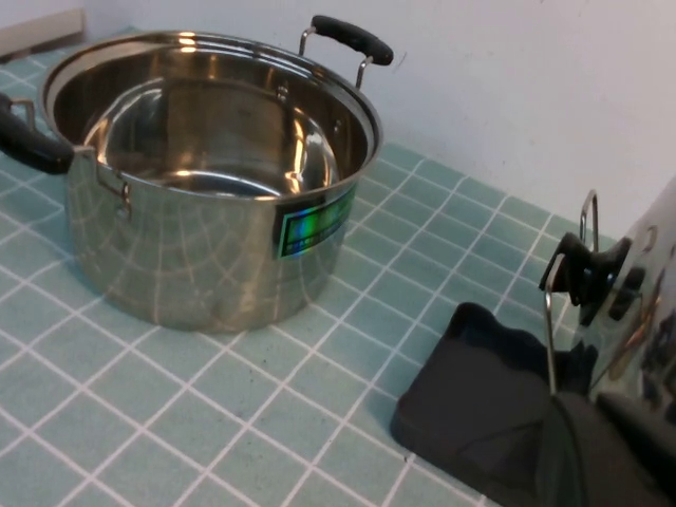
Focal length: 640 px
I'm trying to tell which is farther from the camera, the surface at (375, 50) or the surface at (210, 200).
the surface at (375, 50)
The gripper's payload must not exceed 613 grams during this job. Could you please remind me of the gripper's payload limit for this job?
The payload limit is 613 grams.
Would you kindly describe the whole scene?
A large, shiny metal pot with black handles stands on a green tiled surface with pale grout lines. To the right are a dark, block-like object and a shiny metal item with black and wire parts, partly cut off by the edge of the view. A plain white wall is behind them.
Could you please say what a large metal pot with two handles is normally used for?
Cooking food, such as soups or stews.
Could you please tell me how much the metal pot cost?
I can't tell the pot's price from this photo.
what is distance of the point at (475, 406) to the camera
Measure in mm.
452 millimeters
